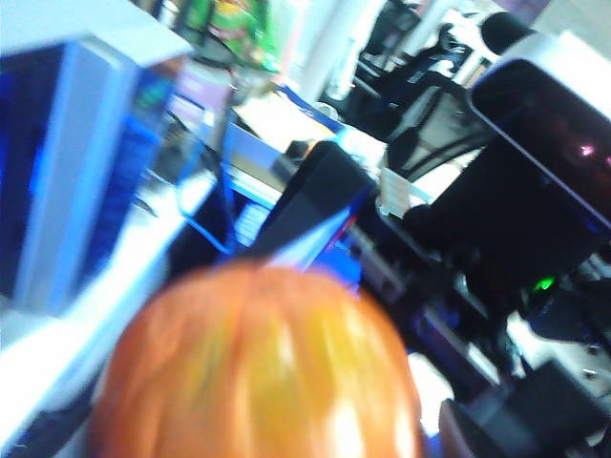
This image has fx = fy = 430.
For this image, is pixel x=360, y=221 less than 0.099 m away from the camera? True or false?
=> False
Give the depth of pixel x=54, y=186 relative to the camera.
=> Roughly 0.290 m
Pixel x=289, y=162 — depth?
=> Roughly 0.203 m
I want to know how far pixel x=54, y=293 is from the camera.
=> Roughly 0.351 m
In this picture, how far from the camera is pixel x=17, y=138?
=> Roughly 0.242 m
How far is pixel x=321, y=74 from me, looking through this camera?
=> Roughly 1.036 m
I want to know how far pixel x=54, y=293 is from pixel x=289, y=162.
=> Roughly 0.261 m
